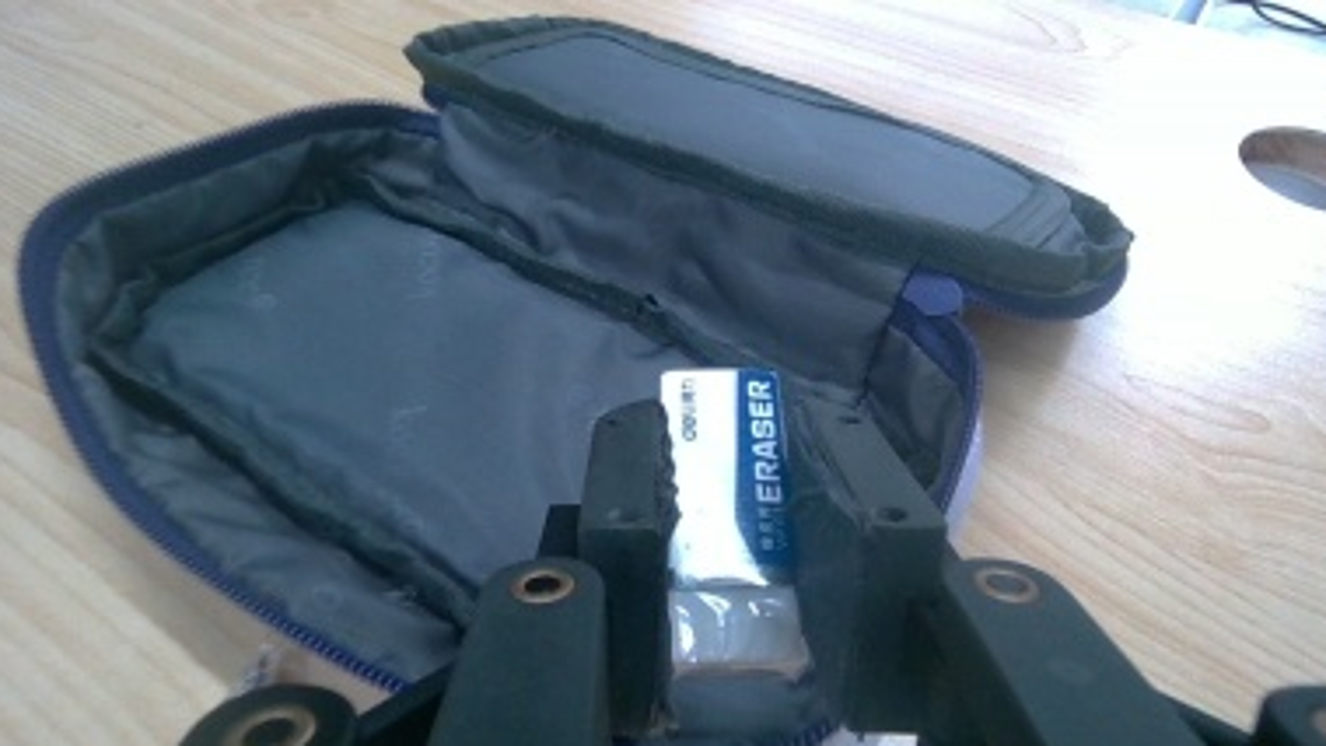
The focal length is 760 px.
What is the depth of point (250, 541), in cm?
14.7
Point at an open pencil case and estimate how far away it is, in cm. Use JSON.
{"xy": [362, 369], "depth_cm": 19.7}
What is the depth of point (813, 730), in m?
0.112
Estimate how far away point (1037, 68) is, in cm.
30.4
